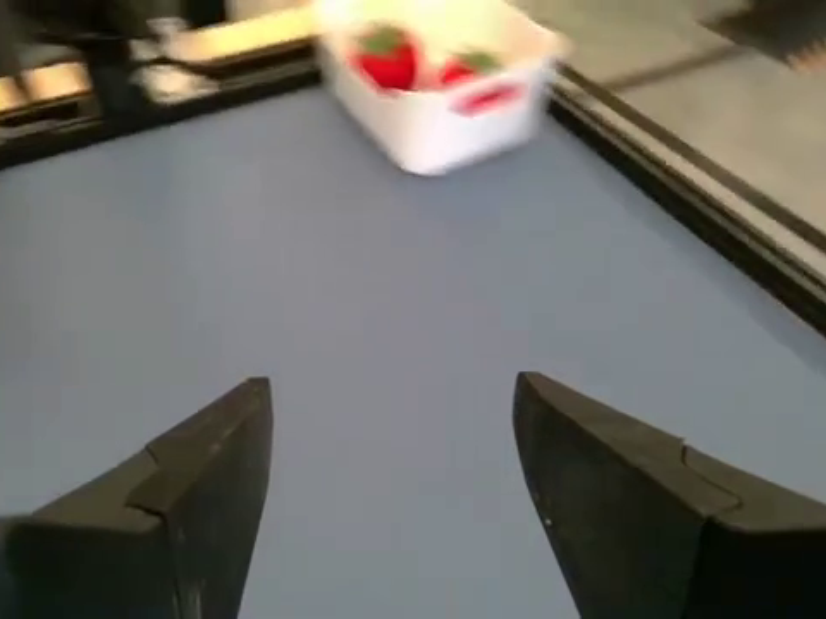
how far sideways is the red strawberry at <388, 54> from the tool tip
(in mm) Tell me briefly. Close to 33 mm to the right.
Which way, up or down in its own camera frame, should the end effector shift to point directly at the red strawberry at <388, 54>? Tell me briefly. I'd say up.
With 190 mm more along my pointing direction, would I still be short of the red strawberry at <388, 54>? Yep.
